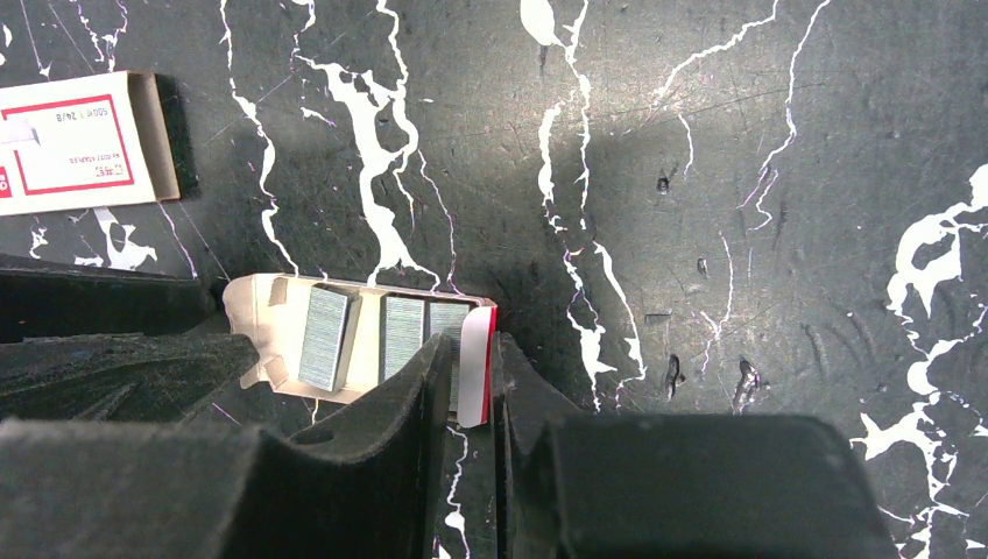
For the fingers to line up with the box at x=84, y=136, the hand should shift 4.7 inches to the left.
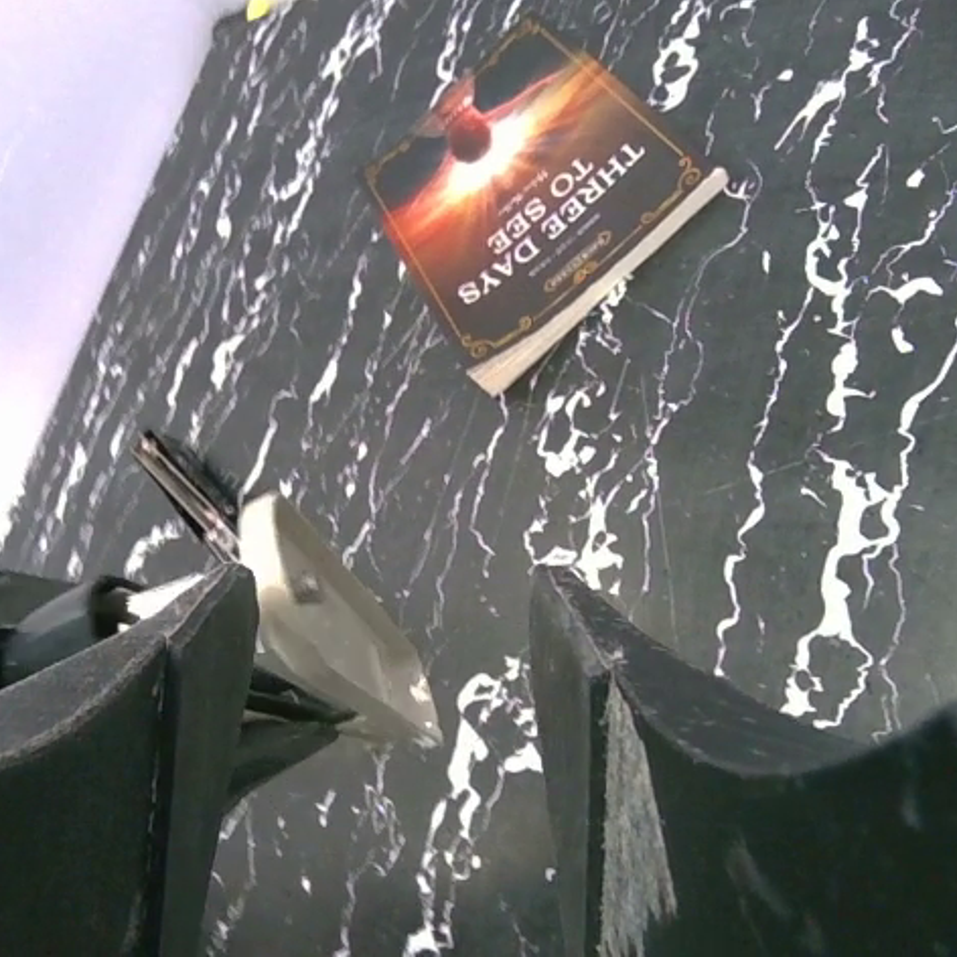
For the fingers to line up with the book at x=536, y=187, the hand should shift 2.6 inches to the right.
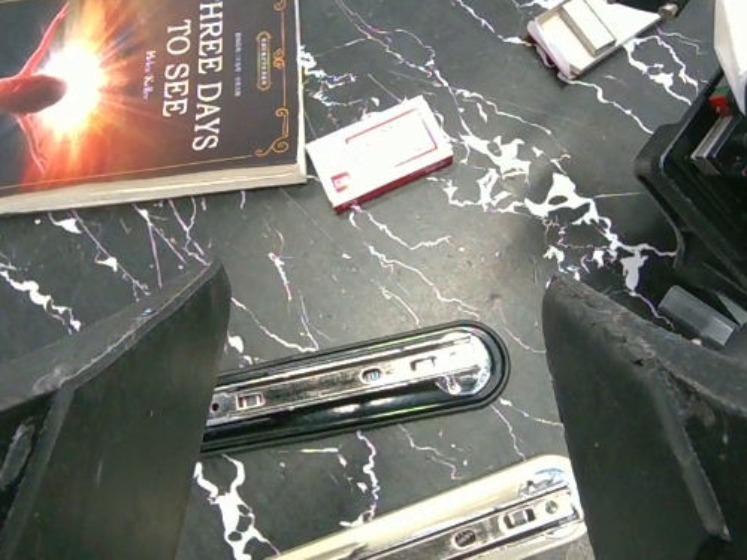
For the fingers to line up with the book at x=123, y=81, the hand should shift 5.8 inches to the left.
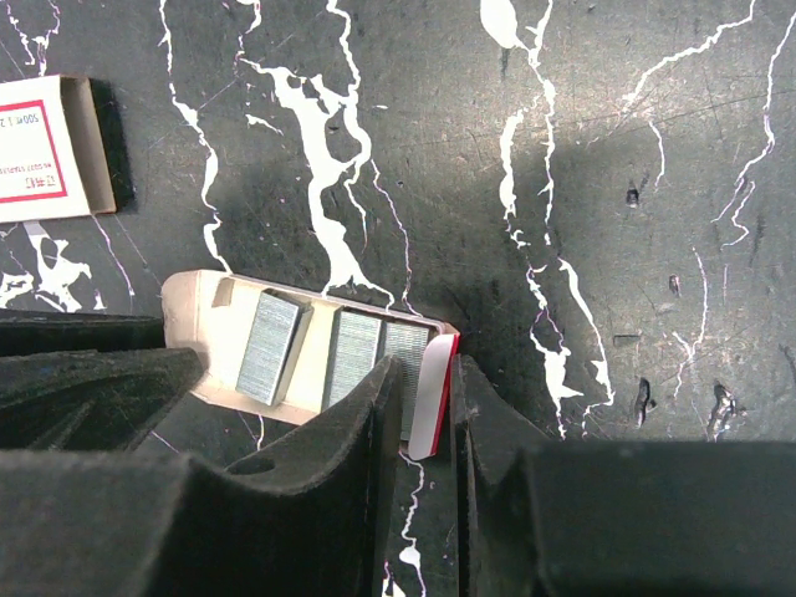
For the fingers to line up with the box at x=14, y=146, the hand should shift 4.6 inches to the left.
